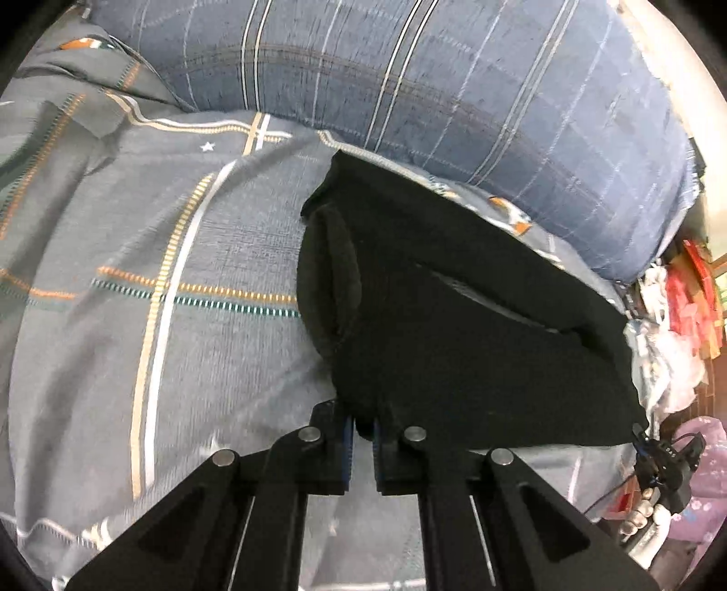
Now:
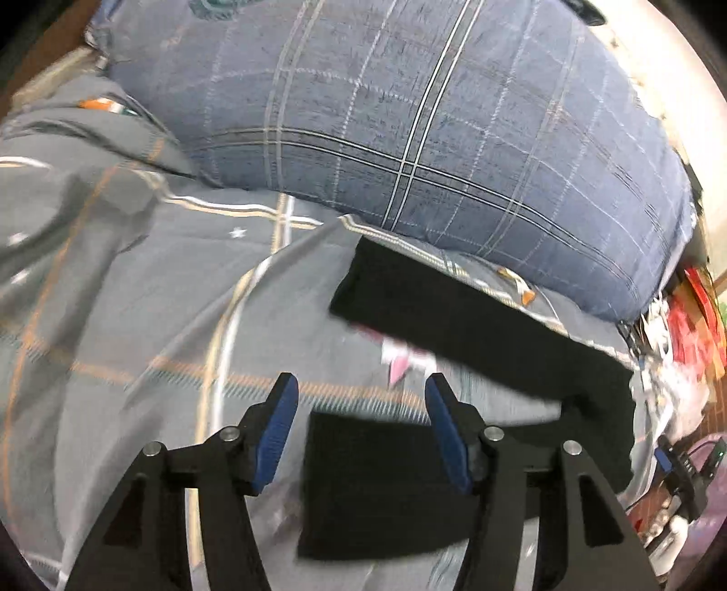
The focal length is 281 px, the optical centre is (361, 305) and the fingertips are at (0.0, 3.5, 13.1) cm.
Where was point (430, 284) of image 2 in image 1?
[413, 199]
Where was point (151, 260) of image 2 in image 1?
[116, 179]
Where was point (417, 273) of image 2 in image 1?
[400, 187]
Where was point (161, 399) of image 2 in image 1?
[106, 311]
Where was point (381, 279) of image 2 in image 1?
[359, 190]
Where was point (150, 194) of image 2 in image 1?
[121, 116]
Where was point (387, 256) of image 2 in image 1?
[366, 169]
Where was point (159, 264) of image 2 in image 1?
[123, 182]
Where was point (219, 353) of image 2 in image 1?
[173, 261]
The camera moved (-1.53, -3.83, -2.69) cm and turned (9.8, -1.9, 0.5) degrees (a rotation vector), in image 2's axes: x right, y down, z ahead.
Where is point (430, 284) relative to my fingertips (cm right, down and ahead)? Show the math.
Same point in image 1: (413, 199)
Lens distortion: too large to triangulate
Depth by eye ≈ 27.4 cm
Right of the camera = (x - centre x) × depth / focal length = (430 - 361) × 27.4 / 281 = 6.7 cm
Down from the camera = (y - centre y) × depth / focal length = (284 - 305) × 27.4 / 281 = -2.0 cm
From the fingertips = (right, down, depth) - fingertips = (6.7, -2.0, 27.4) - (0.0, 3.5, 13.1) = (6.7, -5.5, 14.3) cm
If I closed now, would that point be between the fingertips? no
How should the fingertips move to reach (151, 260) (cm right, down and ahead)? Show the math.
Same point in image 1: (116, 179)
Lens distortion: too large to triangulate
Depth by eye ≈ 20.9 cm
Right of the camera ≈ -19.9 cm
Down from the camera ≈ -4.3 cm
From the fingertips = (right, down, depth) - fingertips = (-19.9, -4.3, 20.9) - (0.0, 3.5, 13.1) = (-19.9, -7.8, 7.8) cm
If I closed now, would that point be between the fingertips? no
